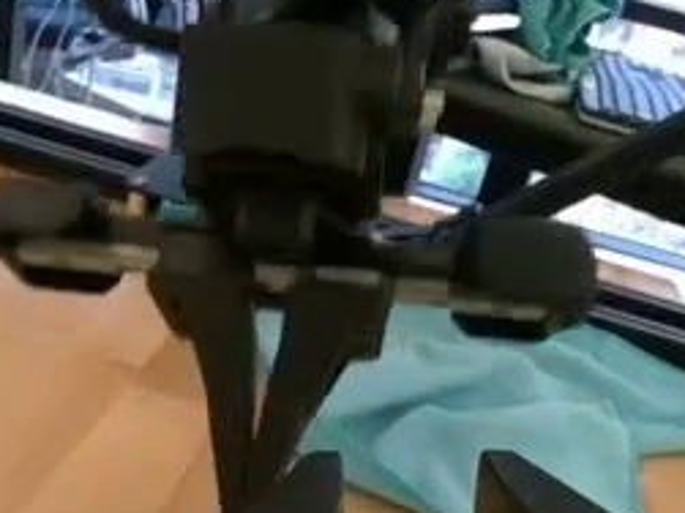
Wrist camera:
(1) Judging from the image, how far is the spot at pixel column 135, row 457 from the spot at pixel column 558, row 105? (in cm) Use a full sentence.
Solution: The distance of the spot at pixel column 135, row 457 from the spot at pixel column 558, row 105 is about 64.7cm.
(2) is the spot at pixel column 255, row 222 behind the spot at pixel column 135, row 457 depth-wise
Solution: No
(3) Tell which is farther away: the spot at pixel column 356, row 470 or the spot at pixel column 558, row 105. Use a full sentence.
Solution: Between the spot at pixel column 558, row 105 and the spot at pixel column 356, row 470, the one that lies farther from the camera is the spot at pixel column 558, row 105.
(4) Where along the depth axis is the spot at pixel column 203, row 216, counting from the camera? (in cm) Use a full sentence.
Solution: The z-distance from the camera to the spot at pixel column 203, row 216 is 27.4cm.
(5) Pick the farther one: the spot at pixel column 416, row 427 or the spot at pixel column 315, row 470. Use a full sentence.
Solution: Between the spot at pixel column 416, row 427 and the spot at pixel column 315, row 470, the one lying at greater depth is the spot at pixel column 416, row 427.
